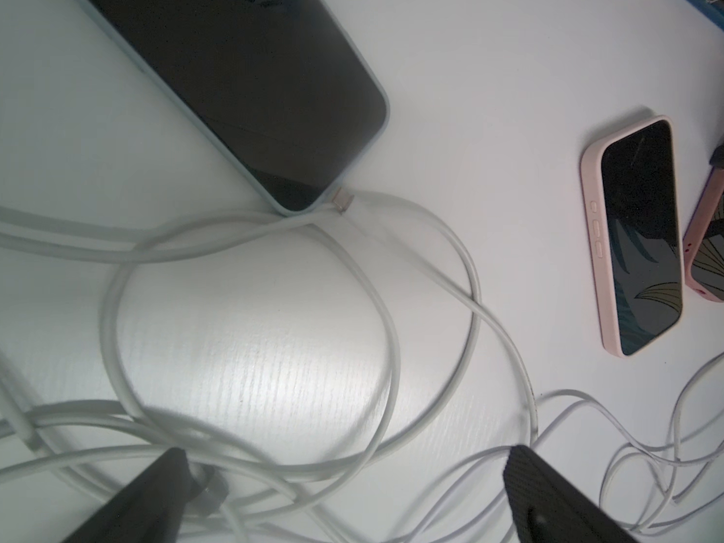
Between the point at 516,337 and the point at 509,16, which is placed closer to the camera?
the point at 509,16

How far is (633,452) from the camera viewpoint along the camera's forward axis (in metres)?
0.29

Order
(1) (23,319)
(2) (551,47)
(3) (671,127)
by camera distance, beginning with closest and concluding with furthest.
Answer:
(1) (23,319)
(2) (551,47)
(3) (671,127)

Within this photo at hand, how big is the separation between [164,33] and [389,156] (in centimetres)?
10.7

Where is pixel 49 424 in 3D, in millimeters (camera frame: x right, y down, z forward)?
(-131, 60, 129)

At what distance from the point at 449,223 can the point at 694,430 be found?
336mm

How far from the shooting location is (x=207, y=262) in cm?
14.5

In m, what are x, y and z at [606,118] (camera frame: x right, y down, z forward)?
(0.158, -0.093, 0.222)

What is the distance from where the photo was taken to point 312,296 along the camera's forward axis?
0.17 m

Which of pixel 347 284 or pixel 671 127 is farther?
pixel 671 127

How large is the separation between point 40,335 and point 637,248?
13.45 inches

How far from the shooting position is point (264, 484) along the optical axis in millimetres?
170

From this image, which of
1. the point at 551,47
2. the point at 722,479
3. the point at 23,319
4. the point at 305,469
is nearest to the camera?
the point at 23,319

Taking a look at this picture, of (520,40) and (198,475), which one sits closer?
(198,475)

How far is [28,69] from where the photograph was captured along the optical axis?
0.372 ft

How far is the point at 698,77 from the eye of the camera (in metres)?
0.25

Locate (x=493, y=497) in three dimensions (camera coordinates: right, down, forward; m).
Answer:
(0.092, 0.149, 0.235)

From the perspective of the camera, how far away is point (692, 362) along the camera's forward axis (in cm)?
30.3

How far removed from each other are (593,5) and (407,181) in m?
0.16

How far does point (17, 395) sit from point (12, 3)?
0.14 metres

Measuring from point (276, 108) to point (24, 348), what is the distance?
0.452 feet

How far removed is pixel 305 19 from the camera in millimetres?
142

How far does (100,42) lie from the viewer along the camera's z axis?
0.12 meters
